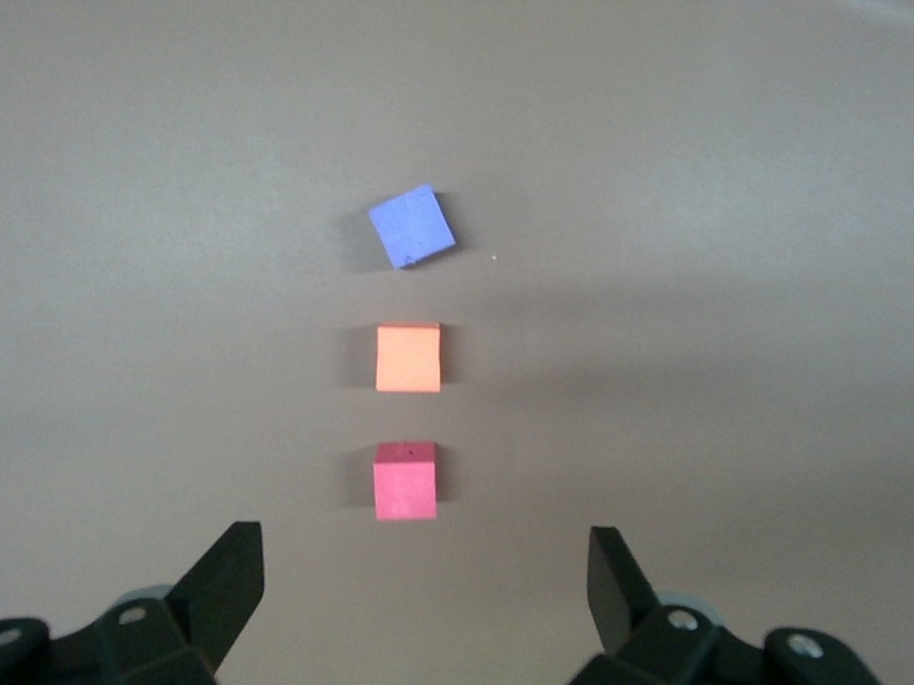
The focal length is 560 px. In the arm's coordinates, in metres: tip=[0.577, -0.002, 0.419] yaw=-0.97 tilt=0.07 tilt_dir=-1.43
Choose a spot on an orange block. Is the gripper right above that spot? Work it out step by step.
Orange block: pixel (407, 346)
Where the gripper would land: (425, 369)
Offset right in the picture ≈ -0.016 m
Offset up in the picture ≈ 0.022 m
Picture right, in the arm's axes = (cos(yaw), sin(yaw)) = (cos(-0.97), sin(-0.97)) = (0.565, -0.825)
Picture up, in the arm's axes = (-sin(yaw), cos(yaw)) = (0.825, 0.565)
Move = offset right · picture right + offset up · picture up = -0.016 · (0.565, -0.825) + 0.022 · (0.825, 0.565) = (0.009, 0.026) m
New position = tip + move = (0.577, -0.002) + (0.009, 0.026) = (0.586, 0.024) m
Length of the move = √(0.009² + 0.026²) = 0.028 m
Lined up (within 0.02 m)? 0.028 ≥ 0.02, so no
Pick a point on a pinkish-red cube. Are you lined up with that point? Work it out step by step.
Pinkish-red cube: pixel (404, 464)
Where the gripper would land: (425, 369)
Offset right in the picture ≈ -0.023 m
Offset up in the picture ≈ -0.096 m
Picture right, in the arm's axes = (cos(yaw), sin(yaw)) = (cos(-0.97), sin(-0.97)) = (0.565, -0.825)
Picture up, in the arm's axes = (-sin(yaw), cos(yaw)) = (0.825, 0.565)
Move = offset right · picture right + offset up · picture up = -0.023 · (0.565, -0.825) + (-0.096) · (0.825, 0.565) = (-0.092, -0.035) m
New position = tip + move = (0.577, -0.002) + (-0.092, -0.035) = (0.485, -0.037) m
Length of the move = √((-0.092)² + (-0.035)²) = 0.098 m
Lined up (within 0.02 m)? 0.098 ≥ 0.02, so no
